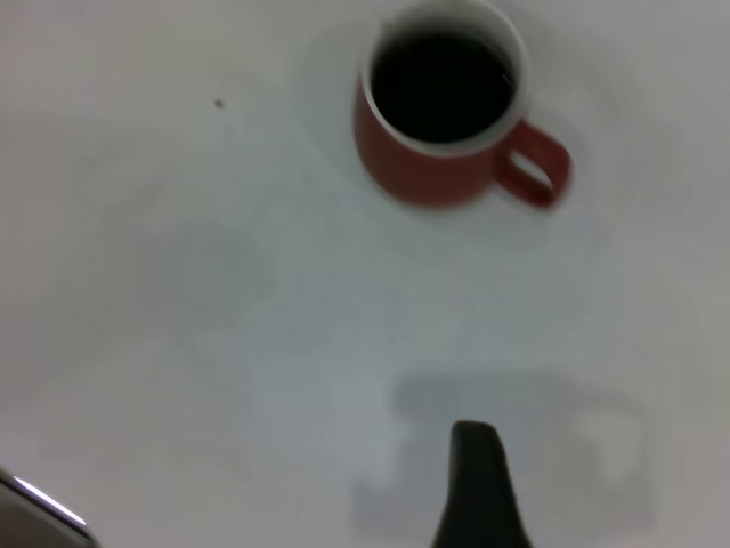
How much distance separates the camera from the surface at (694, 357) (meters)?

It's 0.410 meters away.

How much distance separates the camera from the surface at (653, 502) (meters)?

It's 0.395 meters away.

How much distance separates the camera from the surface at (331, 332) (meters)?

It's 0.412 meters away.

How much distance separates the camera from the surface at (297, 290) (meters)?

It's 0.417 meters away.

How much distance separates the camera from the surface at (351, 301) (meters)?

It's 0.416 meters away.

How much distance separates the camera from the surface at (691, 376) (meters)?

It's 0.408 meters away.

